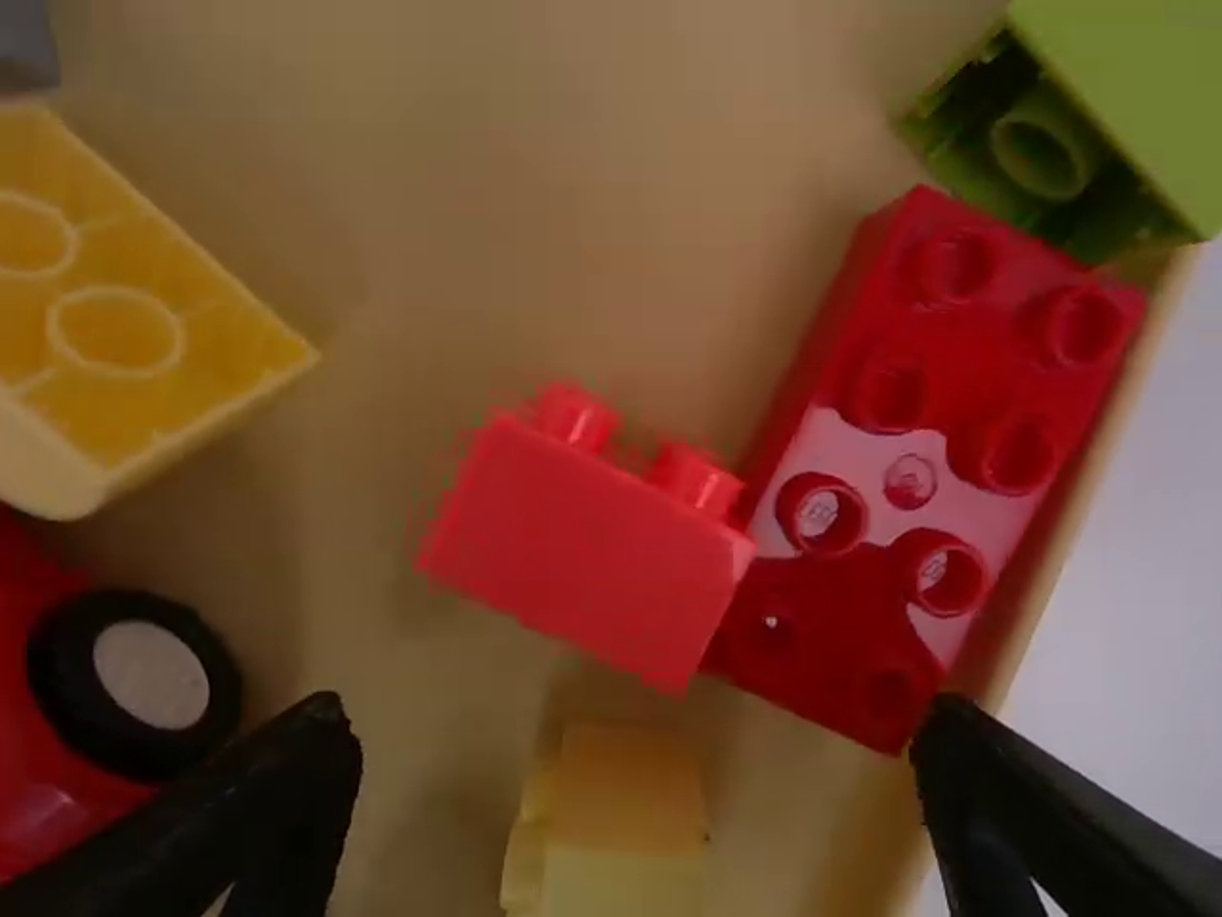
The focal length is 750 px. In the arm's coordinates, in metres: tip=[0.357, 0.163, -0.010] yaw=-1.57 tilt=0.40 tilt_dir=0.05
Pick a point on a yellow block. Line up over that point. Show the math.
Yellow block: pixel (608, 831)
Going straight down, the gripper lands at: (633, 688)
Gap right in the picture ~ -0.003 m
Gap up in the picture ~ -0.008 m
Picture right, in the arm's axes = (cos(yaw), sin(yaw)) = (cos(-1.57), sin(-1.57)) = (0.001, -1.000)
Picture up, in the arm's axes = (-sin(yaw), cos(yaw)) = (1.000, 0.001)
Move = gap right * picture right + gap up * picture up = -0.003 * (0.001, -1.000) + (-0.008) * (1.000, 0.001) = (-0.008, 0.003) m
New position = tip + move = (0.357, 0.163) + (-0.008, 0.003) = (0.349, 0.166) m
Distance to move = sqrt((-0.008)**2 + 0.003**2) = 0.009 m
Already lined up (within 0.02 m)? 0.009 < 0.02, so yes
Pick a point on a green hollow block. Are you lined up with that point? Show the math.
Green hollow block: pixel (1072, 125)
Going straight down, the gripper lands at: (633, 688)
Gap right in the picture ~ 0.052 m
Gap up in the picture ~ 0.075 m
Picture right, in the arm's axes = (cos(yaw), sin(yaw)) = (cos(-1.57), sin(-1.57)) = (0.001, -1.000)
Picture up, in the arm's axes = (-sin(yaw), cos(yaw)) = (1.000, 0.001)
Move = gap right * picture right + gap up * picture up = 0.052 * (0.001, -1.000) + 0.075 * (1.000, 0.001) = (0.075, -0.052) m
New position = tip + move = (0.357, 0.163) + (0.075, -0.052) = (0.432, 0.111) m
Distance to move = sqrt(0.075**2 + (-0.052)**2) = 0.091 m
Lined up (within 0.02 m)? 0.091 >= 0.02, so no
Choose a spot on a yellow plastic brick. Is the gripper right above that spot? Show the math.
Yellow plastic brick: pixel (138, 348)
Going straight down, the gripper lands at: (633, 688)
Gap right in the picture ~ -0.057 m
Gap up in the picture ~ 0.049 m
Picture right, in the arm's axes = (cos(yaw), sin(yaw)) = (cos(-1.57), sin(-1.57)) = (0.001, -1.000)
Picture up, in the arm's axes = (-sin(yaw), cos(yaw)) = (1.000, 0.001)
Move = gap right * picture right + gap up * picture up = -0.057 * (0.001, -1.000) + 0.049 * (1.000, 0.001) = (0.049, 0.057) m
New position = tip + move = (0.357, 0.163) + (0.049, 0.057) = (0.406, 0.220) m
Distance to move = sqrt(0.049**2 + 0.057**2) = 0.075 m
Lined up (within 0.02 m)? 0.075 >= 0.02, so no
